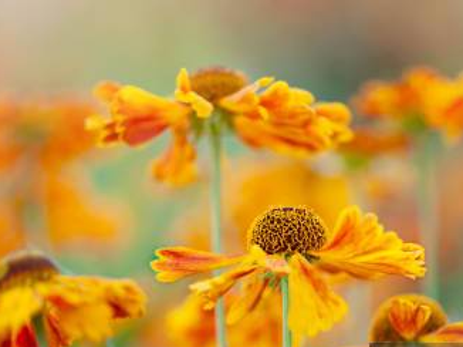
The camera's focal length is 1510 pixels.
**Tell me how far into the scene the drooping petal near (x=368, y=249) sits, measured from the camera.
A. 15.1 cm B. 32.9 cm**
B

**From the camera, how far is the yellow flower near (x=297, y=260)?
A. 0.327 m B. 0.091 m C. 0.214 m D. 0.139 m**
A

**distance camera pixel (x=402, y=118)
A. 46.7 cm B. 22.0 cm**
A

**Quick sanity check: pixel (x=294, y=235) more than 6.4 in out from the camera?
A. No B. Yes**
B

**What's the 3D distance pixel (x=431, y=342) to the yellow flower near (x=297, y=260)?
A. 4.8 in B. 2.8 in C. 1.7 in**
C

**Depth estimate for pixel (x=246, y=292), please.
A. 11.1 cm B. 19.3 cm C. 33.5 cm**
C

